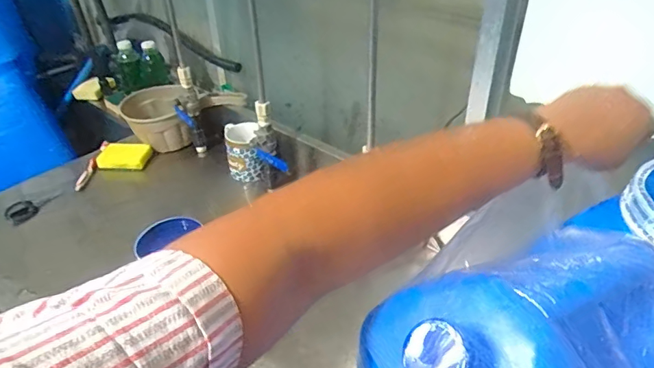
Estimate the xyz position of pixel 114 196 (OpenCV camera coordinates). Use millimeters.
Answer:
(-475, 27, 1060)

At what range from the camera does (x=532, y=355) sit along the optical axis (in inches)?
9.44

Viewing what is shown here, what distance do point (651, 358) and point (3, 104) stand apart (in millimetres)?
1437

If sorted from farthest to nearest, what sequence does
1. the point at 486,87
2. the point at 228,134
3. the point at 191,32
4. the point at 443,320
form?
the point at 191,32
the point at 228,134
the point at 486,87
the point at 443,320

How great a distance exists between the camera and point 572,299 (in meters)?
0.263

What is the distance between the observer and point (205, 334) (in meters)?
0.227

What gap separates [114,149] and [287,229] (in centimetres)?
93.6

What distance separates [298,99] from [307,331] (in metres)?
0.561

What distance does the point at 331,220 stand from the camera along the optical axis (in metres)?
0.291

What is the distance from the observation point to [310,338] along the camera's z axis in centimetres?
66.8

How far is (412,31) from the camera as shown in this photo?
36.43 inches

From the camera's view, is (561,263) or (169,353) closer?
(169,353)

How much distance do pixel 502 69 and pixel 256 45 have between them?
0.517 m

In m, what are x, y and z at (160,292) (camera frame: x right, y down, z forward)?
(-0.080, 0.051, 0.226)

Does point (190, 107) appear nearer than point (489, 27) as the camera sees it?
No

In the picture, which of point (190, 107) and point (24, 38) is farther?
point (24, 38)

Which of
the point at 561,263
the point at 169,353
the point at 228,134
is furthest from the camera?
the point at 228,134

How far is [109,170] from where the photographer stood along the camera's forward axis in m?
1.053

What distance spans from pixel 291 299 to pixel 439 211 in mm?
112

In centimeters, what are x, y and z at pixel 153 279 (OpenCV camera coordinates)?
(-8.5, 4.7, 23.2)

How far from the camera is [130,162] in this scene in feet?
3.466

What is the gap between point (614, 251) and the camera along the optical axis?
288 millimetres

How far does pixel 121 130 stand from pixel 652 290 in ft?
4.527
